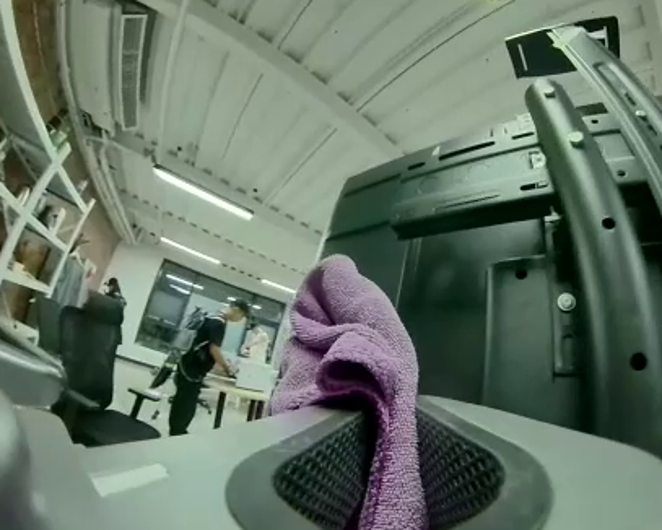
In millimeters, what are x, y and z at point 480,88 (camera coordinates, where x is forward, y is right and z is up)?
(1226, 914, 1194)

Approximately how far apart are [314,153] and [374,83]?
0.931m

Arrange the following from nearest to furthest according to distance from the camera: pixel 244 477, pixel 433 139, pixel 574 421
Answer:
pixel 244 477 < pixel 574 421 < pixel 433 139

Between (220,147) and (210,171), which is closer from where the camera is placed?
(220,147)

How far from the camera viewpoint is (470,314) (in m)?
0.260

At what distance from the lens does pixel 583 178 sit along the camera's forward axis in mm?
121

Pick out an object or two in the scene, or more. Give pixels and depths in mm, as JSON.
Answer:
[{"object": "purple cloth", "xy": [358, 371], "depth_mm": 85}]

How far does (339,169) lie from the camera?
2393 mm

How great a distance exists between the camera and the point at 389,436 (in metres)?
0.080

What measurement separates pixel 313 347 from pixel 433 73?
1836mm

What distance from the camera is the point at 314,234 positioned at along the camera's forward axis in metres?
3.649

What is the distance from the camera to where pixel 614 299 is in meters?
0.085

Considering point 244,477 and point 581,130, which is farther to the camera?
point 581,130

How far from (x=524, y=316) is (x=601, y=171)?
0.152 m

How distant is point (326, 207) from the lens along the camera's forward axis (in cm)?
304.4

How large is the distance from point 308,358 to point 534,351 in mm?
205

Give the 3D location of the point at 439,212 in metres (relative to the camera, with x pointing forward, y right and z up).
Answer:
(0.266, 0.125, 0.064)

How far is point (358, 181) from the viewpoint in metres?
0.630
